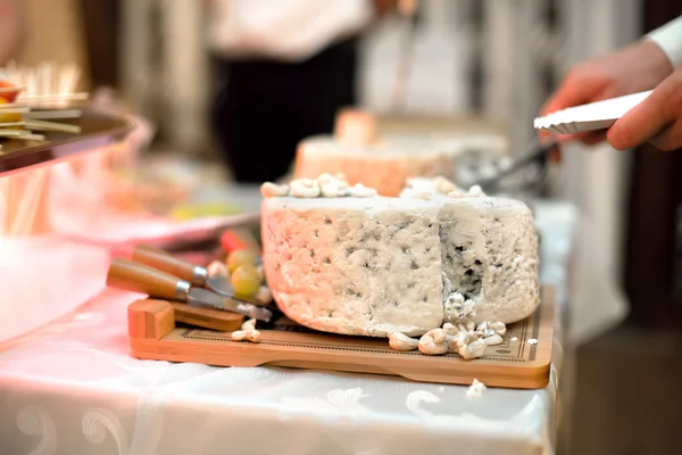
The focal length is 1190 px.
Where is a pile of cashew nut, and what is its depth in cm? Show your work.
Pixel: (452, 339)
Edges: (389, 345), (506, 332)
Size in the image = √((506 - 389)² + (345 - 332)²) = 118 px
True size ≈ 9.8 cm
Distance = focal length · true size / size in the image = 1190 · 9.8 / 118 = 98.8 cm
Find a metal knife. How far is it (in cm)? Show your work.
Pixel: (175, 289)
Edges: (109, 270), (272, 316)
Size in the image = √((272 - 109)² + (316 - 270)²) = 169 px
True size ≈ 15.2 cm
Distance = focal length · true size / size in the image = 1190 · 15.2 / 169 = 107.0 cm
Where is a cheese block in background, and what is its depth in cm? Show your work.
Pixel: (371, 163)
Edges: (296, 158), (454, 167)
Size in the image = √((454 - 296)² + (167 - 158)²) = 158 px
True size ≈ 18.4 cm
Distance = focal length · true size / size in the image = 1190 · 18.4 / 158 = 138.6 cm
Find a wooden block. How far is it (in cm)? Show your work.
Pixel: (357, 349)
Edges: (132, 342), (548, 360)
Size in the image = √((548 - 132)² + (360 - 342)²) = 416 px
True size ≈ 35.2 cm
Distance = focal length · true size / size in the image = 1190 · 35.2 / 416 = 100.7 cm
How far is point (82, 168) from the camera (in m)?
1.472
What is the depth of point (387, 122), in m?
1.732
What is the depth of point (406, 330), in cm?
101.3
